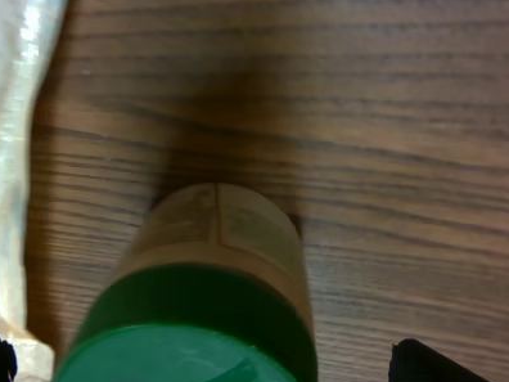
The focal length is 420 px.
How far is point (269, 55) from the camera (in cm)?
14.1
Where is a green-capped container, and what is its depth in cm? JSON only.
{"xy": [189, 367], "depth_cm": 8.7}
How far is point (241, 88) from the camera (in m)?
0.147
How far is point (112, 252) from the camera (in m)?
0.182
